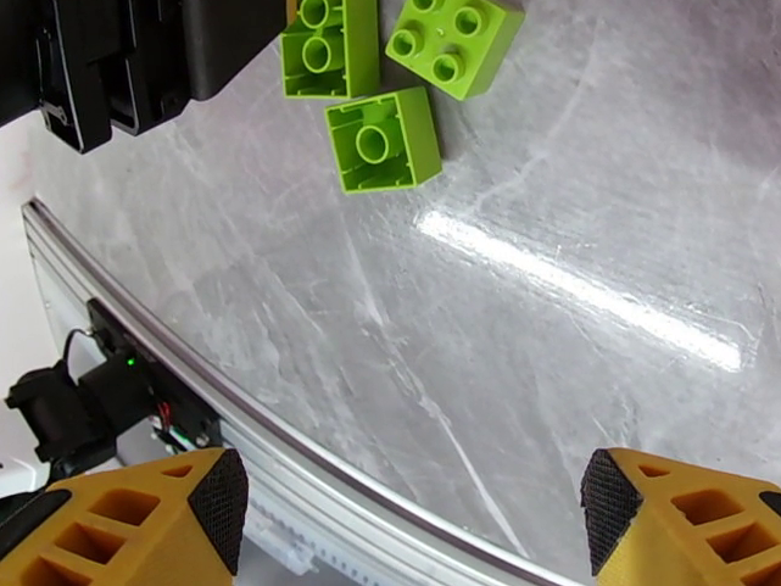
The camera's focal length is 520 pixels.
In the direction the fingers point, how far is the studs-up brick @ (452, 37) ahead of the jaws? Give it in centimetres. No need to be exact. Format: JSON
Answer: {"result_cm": 10}
